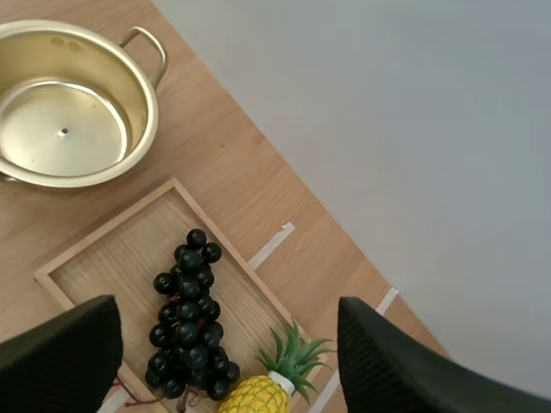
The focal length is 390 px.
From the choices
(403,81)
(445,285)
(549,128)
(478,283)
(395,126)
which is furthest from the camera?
(445,285)

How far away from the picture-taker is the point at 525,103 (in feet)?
0.975

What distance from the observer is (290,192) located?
0.509 m

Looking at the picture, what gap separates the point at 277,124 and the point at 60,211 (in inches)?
10.36

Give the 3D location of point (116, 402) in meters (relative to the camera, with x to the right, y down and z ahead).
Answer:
(-0.140, 0.173, 0.341)

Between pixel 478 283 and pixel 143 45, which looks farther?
pixel 143 45

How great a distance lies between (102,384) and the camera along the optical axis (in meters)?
0.104

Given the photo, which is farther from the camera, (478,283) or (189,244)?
(478,283)

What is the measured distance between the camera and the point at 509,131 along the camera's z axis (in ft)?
1.041

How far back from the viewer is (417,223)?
0.440m

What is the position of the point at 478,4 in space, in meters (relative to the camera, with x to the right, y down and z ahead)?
(0.146, -0.145, 0.279)

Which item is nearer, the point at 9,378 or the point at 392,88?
the point at 9,378

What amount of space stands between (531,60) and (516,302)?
260 millimetres

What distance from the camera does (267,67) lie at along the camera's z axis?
44.6 cm

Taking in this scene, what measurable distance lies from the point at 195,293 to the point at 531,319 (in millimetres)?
354

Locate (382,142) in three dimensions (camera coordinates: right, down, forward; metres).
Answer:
(0.111, -0.066, 0.406)

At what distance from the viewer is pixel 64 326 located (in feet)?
0.289

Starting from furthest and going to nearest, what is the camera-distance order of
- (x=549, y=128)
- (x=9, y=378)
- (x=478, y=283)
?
(x=478, y=283)
(x=549, y=128)
(x=9, y=378)

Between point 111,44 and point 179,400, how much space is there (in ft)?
1.138

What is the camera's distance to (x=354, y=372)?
9.7 cm

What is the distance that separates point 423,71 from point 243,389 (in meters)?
0.325

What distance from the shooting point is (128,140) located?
401 millimetres

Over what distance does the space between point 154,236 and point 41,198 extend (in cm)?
11.2
